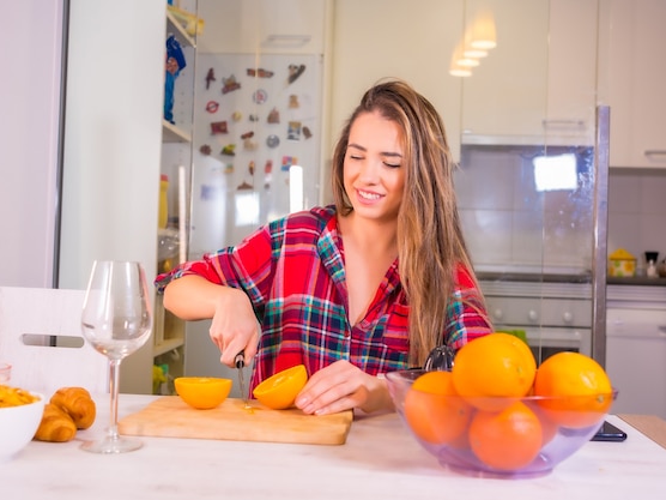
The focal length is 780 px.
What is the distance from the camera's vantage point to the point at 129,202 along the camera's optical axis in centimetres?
248

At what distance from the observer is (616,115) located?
3152 mm

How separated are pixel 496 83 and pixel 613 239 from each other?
4.07 ft

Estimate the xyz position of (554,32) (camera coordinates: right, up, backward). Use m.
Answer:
(0.81, 0.79, -2.85)

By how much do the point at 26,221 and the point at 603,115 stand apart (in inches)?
72.5

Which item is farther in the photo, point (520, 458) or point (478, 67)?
point (478, 67)

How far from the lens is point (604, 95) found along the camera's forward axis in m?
2.67

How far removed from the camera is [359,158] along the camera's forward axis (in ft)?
4.83

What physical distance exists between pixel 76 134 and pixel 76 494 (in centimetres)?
201

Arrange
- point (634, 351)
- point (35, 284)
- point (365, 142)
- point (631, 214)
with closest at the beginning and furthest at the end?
point (365, 142), point (35, 284), point (634, 351), point (631, 214)

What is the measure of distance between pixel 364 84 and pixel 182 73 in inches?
25.8

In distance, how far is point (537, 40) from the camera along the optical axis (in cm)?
259

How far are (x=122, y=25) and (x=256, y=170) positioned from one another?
2.05ft

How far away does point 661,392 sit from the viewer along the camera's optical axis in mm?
2959

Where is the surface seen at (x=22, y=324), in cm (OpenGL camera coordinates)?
(-53, -13, -134)

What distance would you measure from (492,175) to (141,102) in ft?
3.81

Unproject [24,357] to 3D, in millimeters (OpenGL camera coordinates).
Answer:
(-519, -181, -1318)

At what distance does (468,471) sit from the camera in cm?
78

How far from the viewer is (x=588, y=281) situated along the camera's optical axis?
8.40 feet

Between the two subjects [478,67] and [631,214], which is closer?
[478,67]

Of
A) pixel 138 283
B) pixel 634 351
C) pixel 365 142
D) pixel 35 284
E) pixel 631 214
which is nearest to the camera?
pixel 138 283

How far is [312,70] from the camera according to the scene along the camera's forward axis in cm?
268

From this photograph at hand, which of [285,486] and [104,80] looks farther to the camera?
[104,80]
